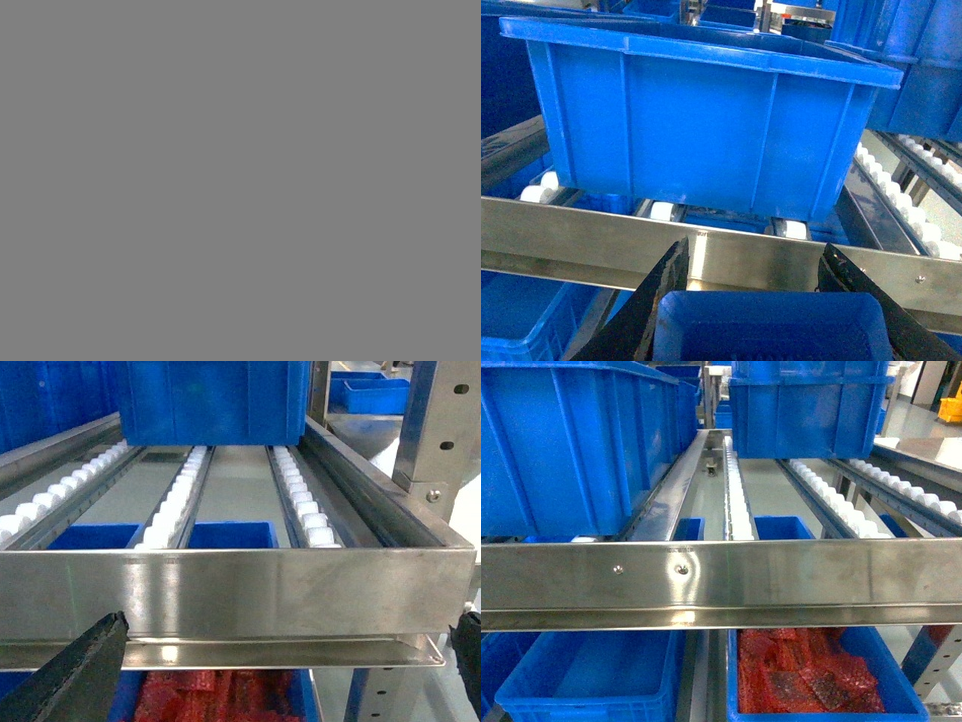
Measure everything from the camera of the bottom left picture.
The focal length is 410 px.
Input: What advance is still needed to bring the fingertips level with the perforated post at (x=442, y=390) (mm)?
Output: Moving straight along its axis, the tool tip reaches the level of the perforated post at (x=442, y=390) after 278mm.
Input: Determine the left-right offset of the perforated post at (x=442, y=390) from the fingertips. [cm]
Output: In the left-right direction, the perforated post at (x=442, y=390) is displaced from the claw by 14.4cm right.
